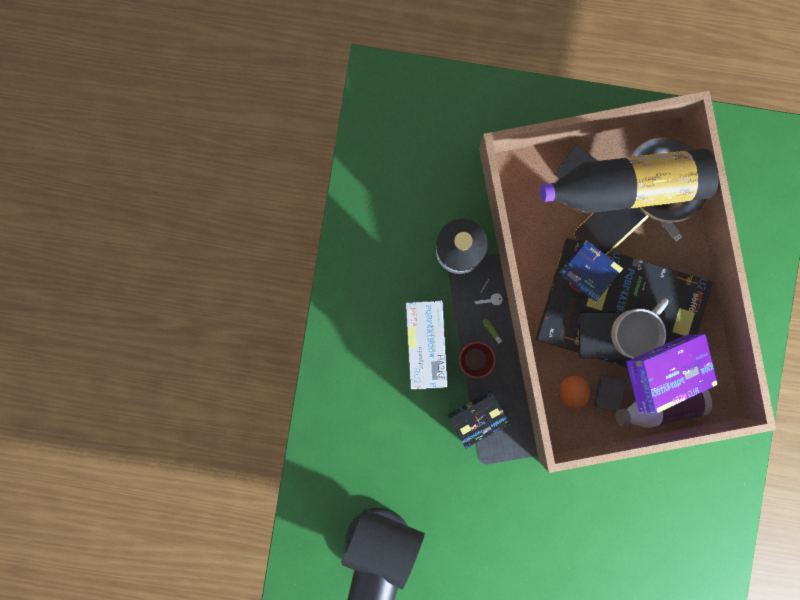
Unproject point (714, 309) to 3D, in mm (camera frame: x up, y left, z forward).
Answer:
(-18, -590, 2906)

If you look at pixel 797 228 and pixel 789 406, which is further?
pixel 789 406

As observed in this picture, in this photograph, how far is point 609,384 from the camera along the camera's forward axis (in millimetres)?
2863

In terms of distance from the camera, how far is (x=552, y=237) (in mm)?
2914

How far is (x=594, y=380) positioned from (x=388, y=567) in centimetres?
70.1

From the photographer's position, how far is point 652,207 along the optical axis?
2.788m

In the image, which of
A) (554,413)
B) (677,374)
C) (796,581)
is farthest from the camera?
(796,581)

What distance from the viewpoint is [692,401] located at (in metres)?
2.833

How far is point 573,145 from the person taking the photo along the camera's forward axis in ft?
9.572

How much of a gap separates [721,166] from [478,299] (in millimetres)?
520

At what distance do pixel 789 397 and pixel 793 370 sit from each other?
0.063 m

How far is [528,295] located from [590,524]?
17.49 inches

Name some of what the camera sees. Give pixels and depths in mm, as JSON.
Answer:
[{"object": "bottle", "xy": [636, 181], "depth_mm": 2645}]

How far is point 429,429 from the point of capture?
9.549ft

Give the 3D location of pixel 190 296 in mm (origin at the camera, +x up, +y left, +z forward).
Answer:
(8, 487, 3604)

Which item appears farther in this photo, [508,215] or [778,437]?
[778,437]

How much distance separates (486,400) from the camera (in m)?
2.745

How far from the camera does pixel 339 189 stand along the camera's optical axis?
2.924 metres
